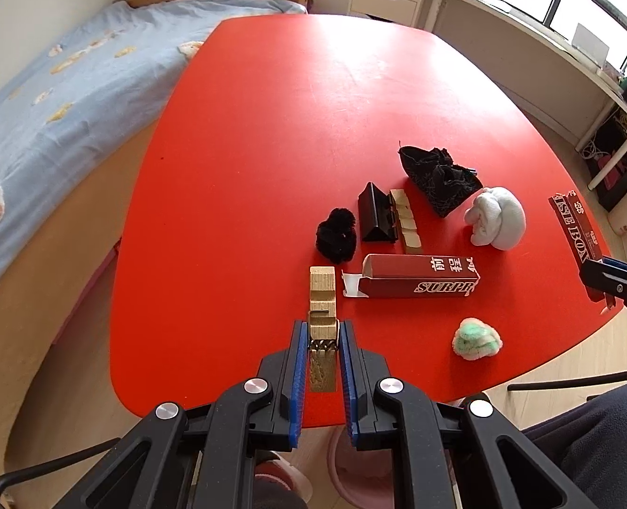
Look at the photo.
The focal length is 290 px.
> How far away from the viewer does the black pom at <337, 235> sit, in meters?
About 0.173 m
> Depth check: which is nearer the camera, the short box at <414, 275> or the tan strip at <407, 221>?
The short box
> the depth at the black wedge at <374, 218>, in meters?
About 0.185 m
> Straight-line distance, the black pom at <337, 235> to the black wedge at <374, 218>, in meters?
About 0.031 m
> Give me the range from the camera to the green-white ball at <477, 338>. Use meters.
About 0.146 m
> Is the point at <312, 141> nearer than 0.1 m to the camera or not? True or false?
False
